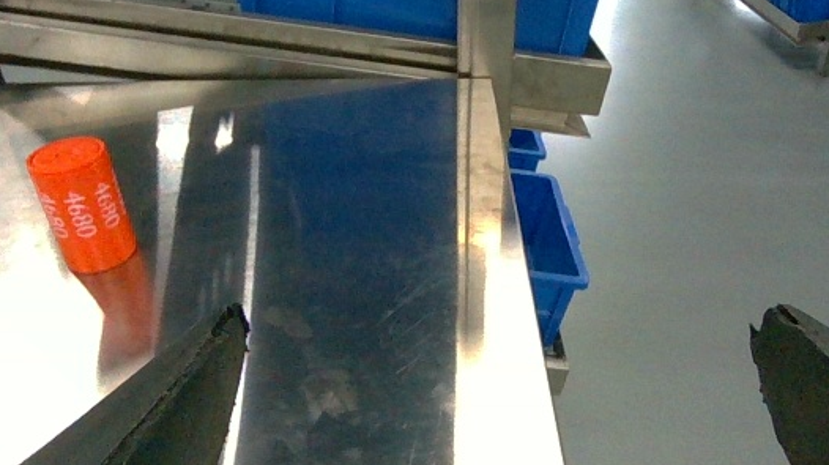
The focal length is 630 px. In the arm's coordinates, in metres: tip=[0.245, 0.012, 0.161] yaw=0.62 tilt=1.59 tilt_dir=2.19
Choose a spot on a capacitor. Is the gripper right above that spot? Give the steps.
Capacitor: pixel (82, 205)
Going straight down, the gripper lands: below the image
Gap right in the image ≈ -0.242 m
Gap up in the image ≈ 0.264 m
Image right, in the arm's axes = (cos(yaw), sin(yaw)) = (cos(0.62), sin(0.62)) = (0.814, 0.581)
Image up, in the arm's axes = (-sin(yaw), cos(yaw)) = (-0.581, 0.814)
Move = gap right × image right + gap up × image up = -0.242 × (0.814, 0.581) + 0.264 × (-0.581, 0.814) = (-0.350, 0.074) m
New position = tip + move = (0.245, 0.012) + (-0.350, 0.074) = (-0.105, 0.086) m
Length of the move = √((-0.350)² + 0.074²) = 0.358 m
Lined up (within 0.02 m)? 0.358 ≥ 0.02, so no
